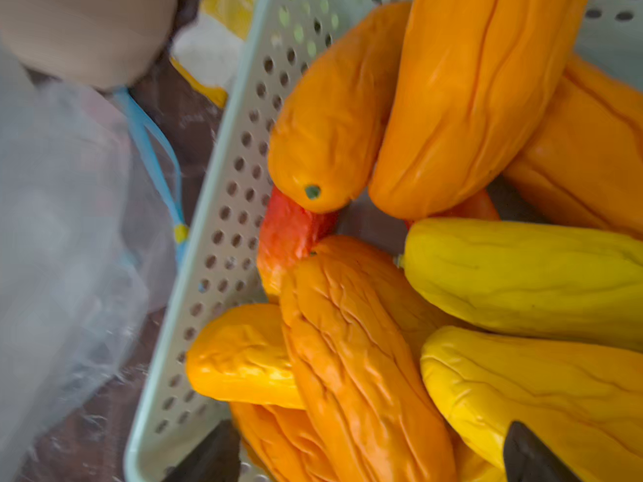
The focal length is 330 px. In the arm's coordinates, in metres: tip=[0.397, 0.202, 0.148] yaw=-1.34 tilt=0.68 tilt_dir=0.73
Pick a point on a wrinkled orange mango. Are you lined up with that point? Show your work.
Wrinkled orange mango: at (366, 382)
Going straight down, the gripper lands at: (411, 387)
Offset right in the image ≈ -0.016 m
Offset up in the image ≈ 0.003 m
Image right, in the arm's axes = (cos(yaw), sin(yaw)) = (cos(-1.34), sin(-1.34)) = (0.229, -0.973)
Image up, in the arm's axes = (-sin(yaw), cos(yaw)) = (0.973, 0.229)
Move = offset right × image right + offset up × image up = -0.016 × (0.229, -0.973) + 0.003 × (0.973, 0.229) = (-0.001, 0.016) m
Target = tip + move = (0.397, 0.202) + (-0.001, 0.016) = (0.396, 0.218) m
Distance to move = √((-0.001)² + 0.016²) = 0.016 m
Lined up (within 0.02 m)? 0.016 < 0.02, so yes
